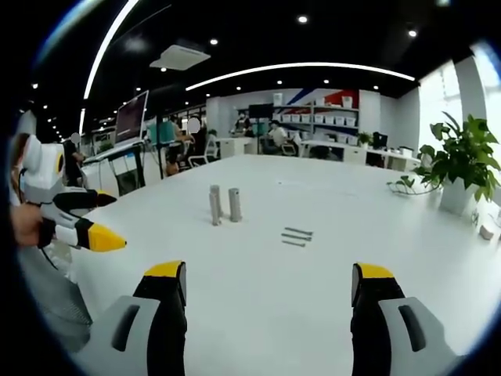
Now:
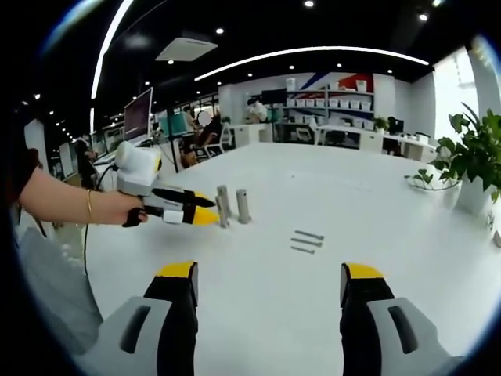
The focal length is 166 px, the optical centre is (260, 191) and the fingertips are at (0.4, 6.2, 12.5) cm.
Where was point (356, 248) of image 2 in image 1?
[345, 243]
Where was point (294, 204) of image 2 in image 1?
[283, 206]
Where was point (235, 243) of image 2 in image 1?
[226, 239]
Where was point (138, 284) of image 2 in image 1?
[129, 283]
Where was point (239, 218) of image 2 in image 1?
[231, 216]
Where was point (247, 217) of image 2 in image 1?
[239, 216]
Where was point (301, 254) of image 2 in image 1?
[291, 248]
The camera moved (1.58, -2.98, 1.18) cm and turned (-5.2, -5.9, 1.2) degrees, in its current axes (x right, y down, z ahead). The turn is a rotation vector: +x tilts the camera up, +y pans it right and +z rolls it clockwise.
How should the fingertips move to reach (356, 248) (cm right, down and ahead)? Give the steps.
Match in image 1: (345, 243)
Lens distortion: too large to triangulate
Estimated depth ~ 22.3 cm
Right of the camera ~ 15.3 cm
Down from the camera ~ 9.2 cm
From the fingertips = (right, down, depth) - fingertips = (15.3, 9.2, 22.3) - (0.4, 6.2, 12.5) = (14.9, 3.0, 9.8) cm
Between the fingers? no
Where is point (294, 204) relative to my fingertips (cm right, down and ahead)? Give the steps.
Match in image 1: (283, 206)
Lens distortion: small
Corrected for the turn = (283, 206) rotated by (5.2, 5.9, -1.2) degrees = (301, 190)
Disparity in y = 190 - 204 = -14 px
Pixels from centre = 190 - 191 = -1 px
Depth = (focal length * move down - pixels from centre * move ahead) / disparity = (166 * (-2.98) - (-1) * 1.18) / (-14) = (-494.68 - (-1.18)) / (-14) = -493.5 / (-14) = 35.2 cm
Right of the camera ~ 7.3 cm
Down from the camera ~ 2.9 cm
From the fingertips = (right, down, depth) - fingertips = (7.3, 2.9, 35.2) - (0.4, 6.2, 12.5) = (6.9, -3.3, 22.7) cm
Between the fingers? no
